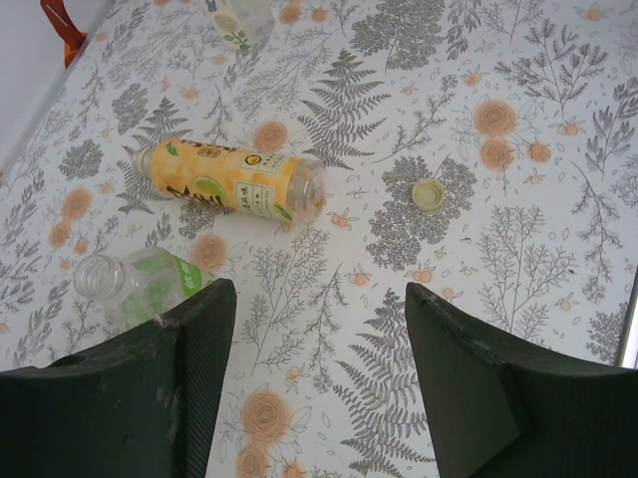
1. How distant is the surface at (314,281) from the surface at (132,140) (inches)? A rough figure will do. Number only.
12
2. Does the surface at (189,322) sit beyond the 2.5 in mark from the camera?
yes
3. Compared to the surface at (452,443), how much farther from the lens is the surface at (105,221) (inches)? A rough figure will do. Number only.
14
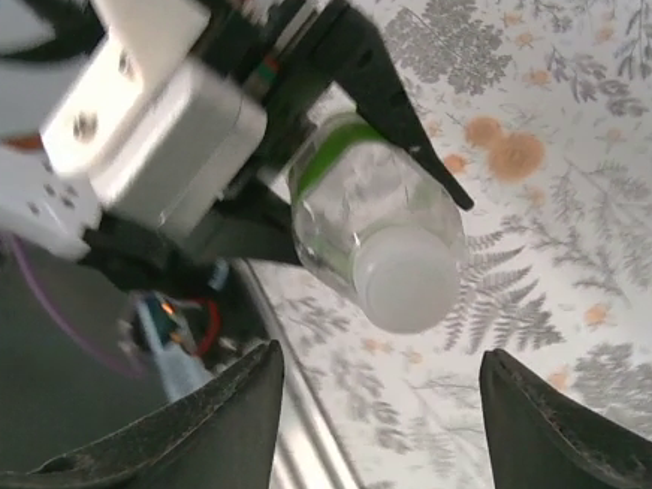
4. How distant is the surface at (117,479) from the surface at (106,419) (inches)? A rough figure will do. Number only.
23
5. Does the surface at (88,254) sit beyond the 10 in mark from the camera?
yes
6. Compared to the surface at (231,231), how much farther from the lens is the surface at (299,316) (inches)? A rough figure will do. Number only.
13
